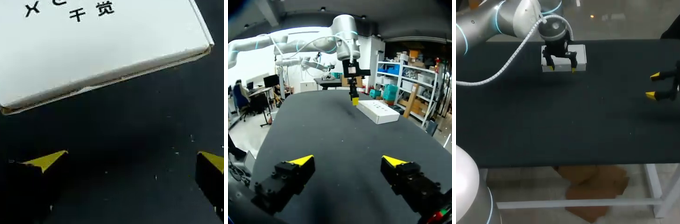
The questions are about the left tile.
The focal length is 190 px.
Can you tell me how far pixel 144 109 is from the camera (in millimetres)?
177

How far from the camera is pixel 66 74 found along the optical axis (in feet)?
0.427

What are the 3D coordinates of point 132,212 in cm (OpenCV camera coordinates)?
(1.8, 10.6, 17.4)

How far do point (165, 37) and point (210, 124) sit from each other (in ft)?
0.352

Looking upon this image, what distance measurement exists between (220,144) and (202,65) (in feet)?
0.295

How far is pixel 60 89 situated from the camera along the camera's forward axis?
0.132 m

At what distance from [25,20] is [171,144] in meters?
0.181

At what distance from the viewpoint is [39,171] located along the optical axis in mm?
78

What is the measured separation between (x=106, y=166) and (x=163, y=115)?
0.075m

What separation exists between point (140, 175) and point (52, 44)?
0.143m

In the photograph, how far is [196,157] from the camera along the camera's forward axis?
17.4 cm

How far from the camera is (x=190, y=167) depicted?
17.5cm

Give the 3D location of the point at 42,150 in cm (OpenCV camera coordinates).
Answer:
(-7.0, 3.9, 17.5)

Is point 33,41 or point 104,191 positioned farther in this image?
point 104,191

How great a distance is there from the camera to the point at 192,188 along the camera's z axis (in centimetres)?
17.4

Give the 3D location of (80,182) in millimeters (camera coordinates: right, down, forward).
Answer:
(-33, 71, 174)

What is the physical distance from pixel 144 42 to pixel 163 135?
3.64 inches

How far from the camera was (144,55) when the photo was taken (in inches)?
5.11

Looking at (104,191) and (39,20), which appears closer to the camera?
(39,20)

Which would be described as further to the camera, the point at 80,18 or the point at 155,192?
the point at 155,192

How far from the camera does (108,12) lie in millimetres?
132
